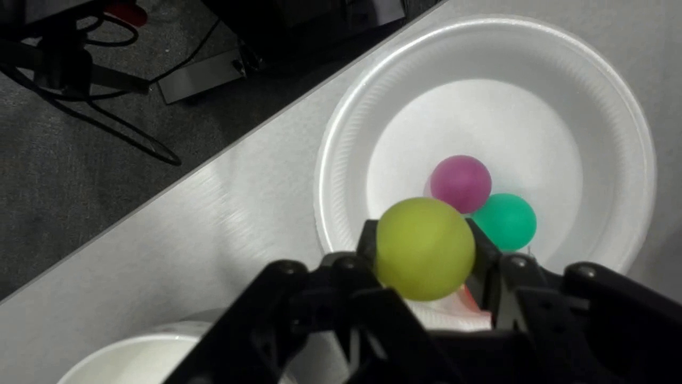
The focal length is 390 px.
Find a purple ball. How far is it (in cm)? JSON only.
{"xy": [461, 183], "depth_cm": 24.9}
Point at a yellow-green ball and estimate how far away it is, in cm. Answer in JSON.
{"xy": [425, 247], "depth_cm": 14.3}
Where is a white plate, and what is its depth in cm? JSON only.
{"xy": [479, 112], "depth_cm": 27.6}
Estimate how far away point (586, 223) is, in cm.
28.0
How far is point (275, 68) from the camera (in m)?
1.022
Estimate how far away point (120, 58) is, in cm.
103.3
